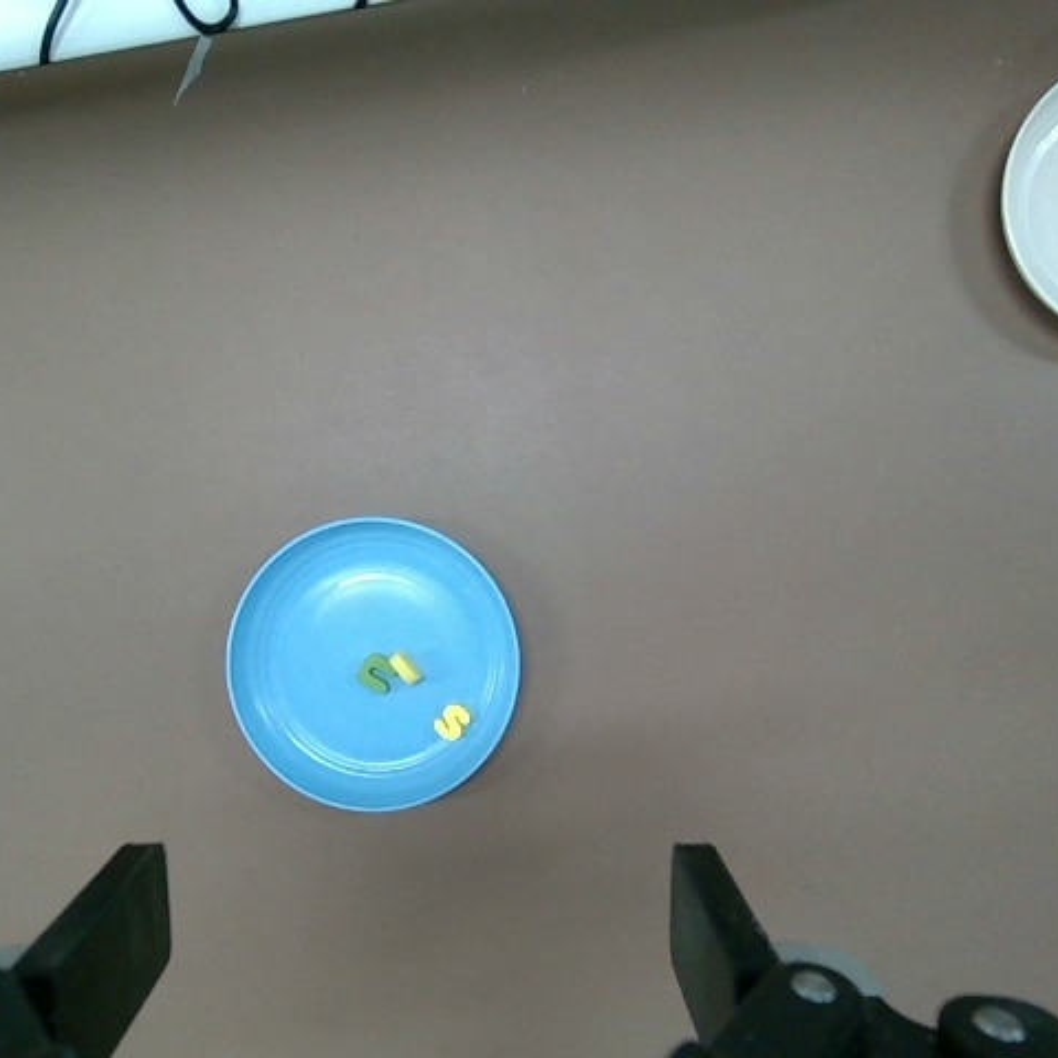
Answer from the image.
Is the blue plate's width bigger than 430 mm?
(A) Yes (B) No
B
